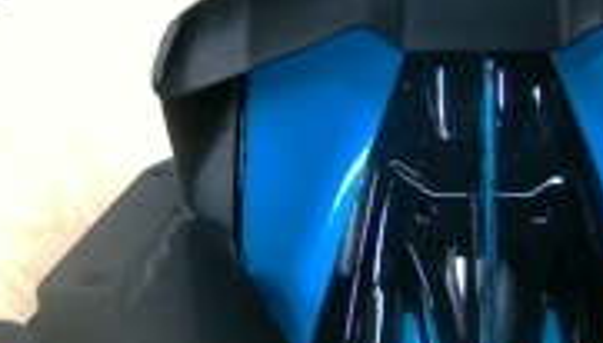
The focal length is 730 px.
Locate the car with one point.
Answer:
(488, 238)

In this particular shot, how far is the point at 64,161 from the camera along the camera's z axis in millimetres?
397

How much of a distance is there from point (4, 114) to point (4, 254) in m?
0.109

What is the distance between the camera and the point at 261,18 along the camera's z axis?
7.5 centimetres

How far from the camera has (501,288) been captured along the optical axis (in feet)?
0.241

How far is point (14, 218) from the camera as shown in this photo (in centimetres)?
37.5

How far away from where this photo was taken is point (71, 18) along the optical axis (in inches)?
19.56

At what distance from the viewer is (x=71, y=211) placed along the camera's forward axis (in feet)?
1.212

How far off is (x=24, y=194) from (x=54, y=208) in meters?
0.023

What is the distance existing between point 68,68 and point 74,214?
0.412ft

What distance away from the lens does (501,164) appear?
7.2 cm

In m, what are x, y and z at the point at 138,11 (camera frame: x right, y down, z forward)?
(-0.104, -0.104, 0.484)

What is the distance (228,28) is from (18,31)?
0.463m

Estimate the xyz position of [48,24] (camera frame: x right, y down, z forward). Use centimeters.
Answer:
(-16.3, -9.6, 49.6)

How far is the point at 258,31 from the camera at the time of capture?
75 millimetres
